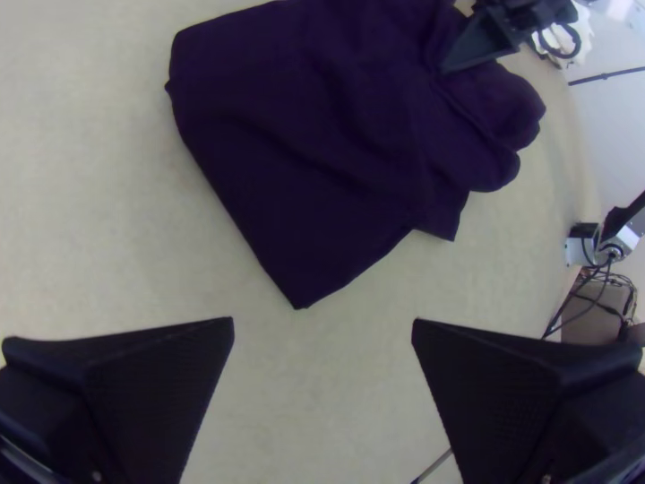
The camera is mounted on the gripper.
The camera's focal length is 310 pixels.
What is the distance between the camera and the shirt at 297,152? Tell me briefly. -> From the lens, the shirt at 297,152 is about 0.221 m away.
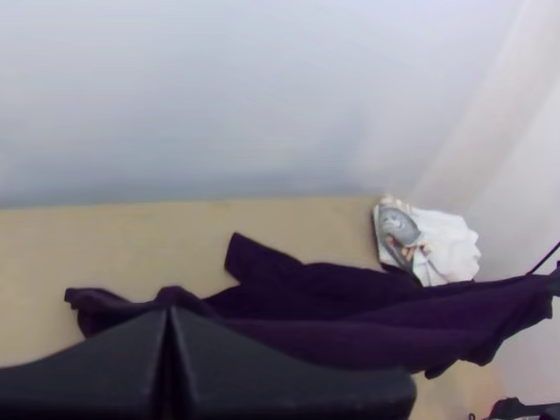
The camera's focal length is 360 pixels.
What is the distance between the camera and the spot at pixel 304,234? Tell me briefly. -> From the lens, the spot at pixel 304,234 is about 0.773 m away.
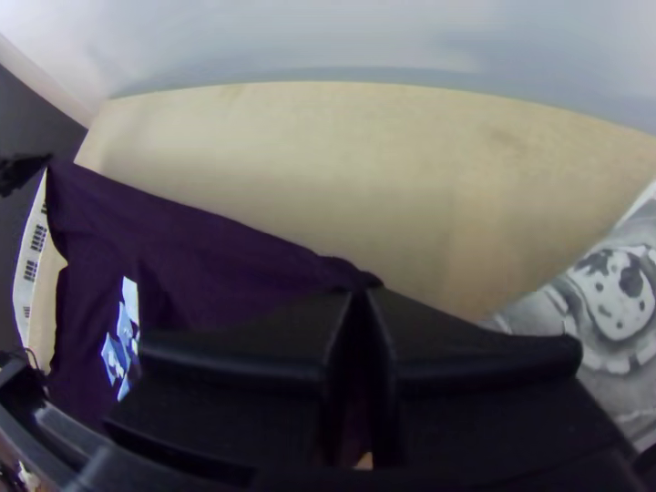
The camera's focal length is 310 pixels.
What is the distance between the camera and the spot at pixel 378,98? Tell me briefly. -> From the lens, the spot at pixel 378,98 is about 0.248 m away.
